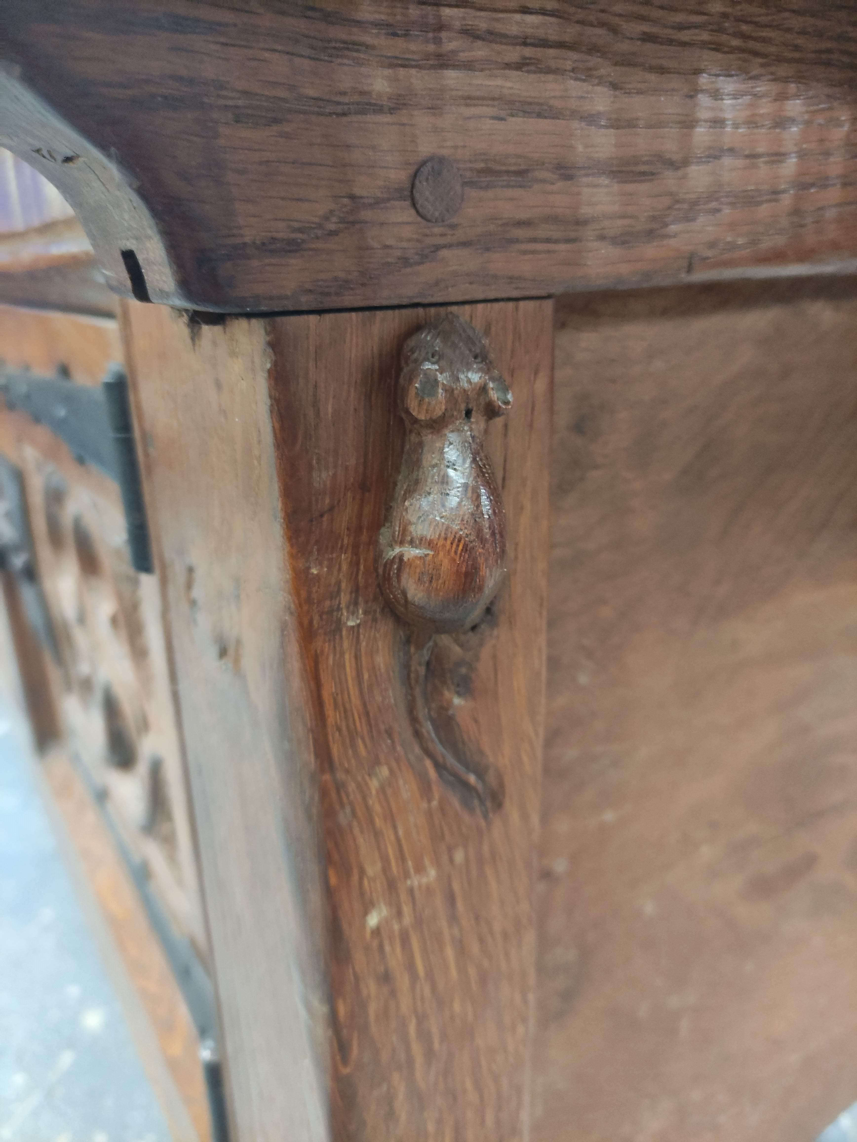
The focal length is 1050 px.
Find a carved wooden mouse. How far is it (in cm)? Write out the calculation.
Position in the image: (444, 515)
Edges: (444, 772), (447, 313)
Size in pixels = sqrt((447 - 444)^2 + (772 - 313)^2) = 459 px
Physical size: about 7.7 cm
Depth = focal length * physical size / size in pixels = 1050 * 7.7 / 459 = 17.6 cm
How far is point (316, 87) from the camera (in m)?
0.15
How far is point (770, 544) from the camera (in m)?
0.25
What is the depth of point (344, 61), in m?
0.15
